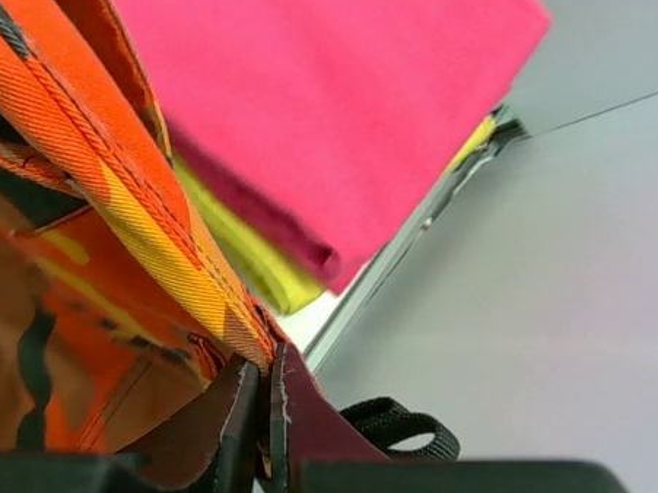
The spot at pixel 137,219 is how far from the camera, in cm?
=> That's 10.2 centimeters.
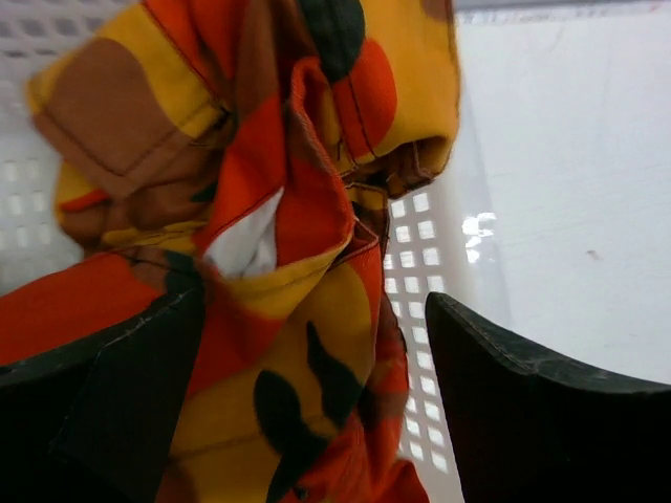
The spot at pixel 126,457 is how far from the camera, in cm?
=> That's 9.7 centimeters.
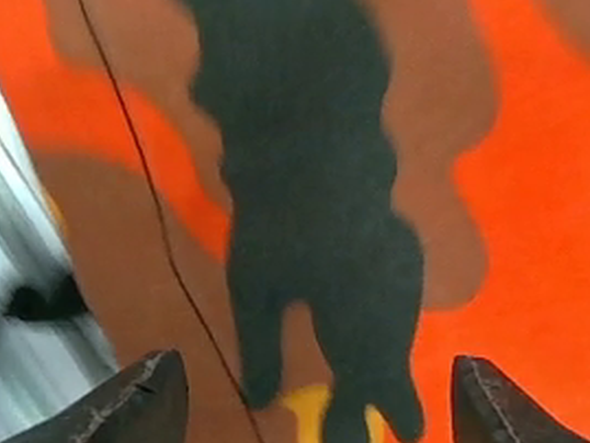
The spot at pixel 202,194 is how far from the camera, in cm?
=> That's 19.0 centimeters.
